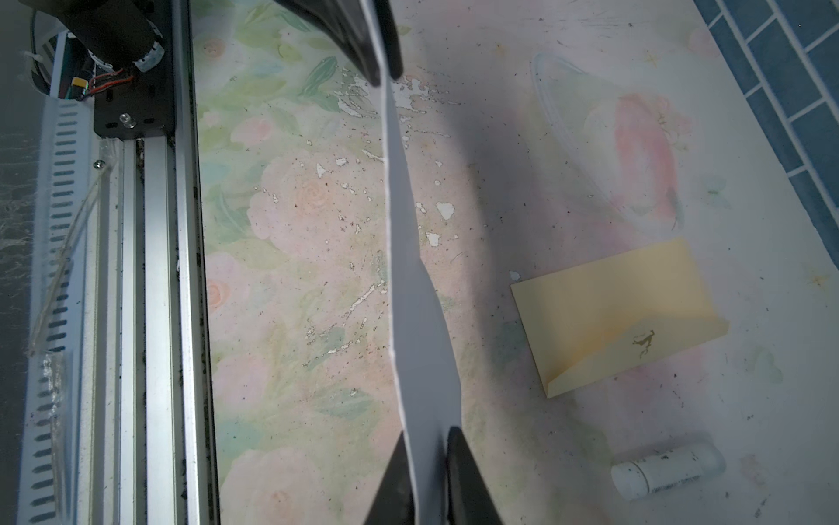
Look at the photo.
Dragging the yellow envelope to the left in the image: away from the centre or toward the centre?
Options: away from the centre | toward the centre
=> toward the centre
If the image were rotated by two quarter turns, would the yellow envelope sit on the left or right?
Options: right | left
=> left
